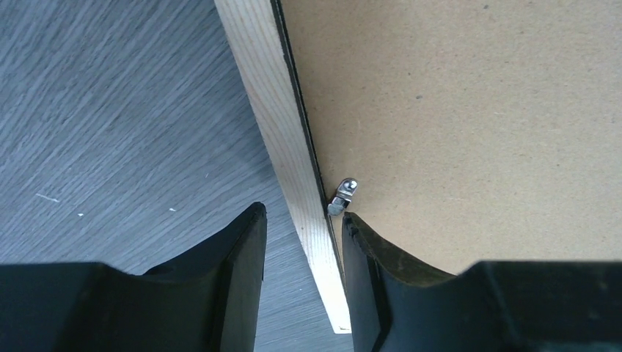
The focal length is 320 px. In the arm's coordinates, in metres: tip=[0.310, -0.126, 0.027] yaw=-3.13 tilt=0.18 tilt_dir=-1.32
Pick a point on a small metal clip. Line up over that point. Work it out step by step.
Small metal clip: at (348, 185)
Spot straight below the gripper: (304, 215)
Gap right in the picture ≈ 0.019 m
Gap up in the picture ≈ 0.017 m
Picture right, in the arm's axes = (cos(yaw), sin(yaw)) = (cos(-3.13), sin(-3.13)) = (-1.000, -0.012)
Picture up, in the arm's axes = (-sin(yaw), cos(yaw)) = (0.012, -1.000)
Move = gap right × picture right + gap up × picture up = 0.019 × (-1.000, -0.012) + 0.017 × (0.012, -1.000) = (-0.019, -0.017) m
New position = tip + move = (0.310, -0.126) + (-0.019, -0.017) = (0.291, -0.143) m
Length of the move = √((-0.019)² + (-0.017)²) = 0.025 m
Already lined up (within 0.02 m)? 0.025 ≥ 0.02, so no
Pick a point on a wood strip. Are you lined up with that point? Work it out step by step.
Wood strip: at (251, 23)
Spot straight below the gripper: (304, 215)
Gap right in the picture ≈ -0.014 m
Gap up in the picture ≈ 0.086 m
Picture right, in the arm's axes = (cos(yaw), sin(yaw)) = (cos(-3.13), sin(-3.13)) = (-1.000, -0.012)
Picture up, in the arm's axes = (-sin(yaw), cos(yaw)) = (0.012, -1.000)
Move = gap right × picture right + gap up × picture up = -0.014 × (-1.000, -0.012) + 0.086 × (0.012, -1.000) = (0.015, -0.086) m
New position = tip + move = (0.310, -0.126) + (0.015, -0.086) = (0.325, -0.212) m
Length of the move = √(0.015² + (-0.086)²) = 0.087 m
Lined up (within 0.02 m)? 0.087 ≥ 0.02, so no
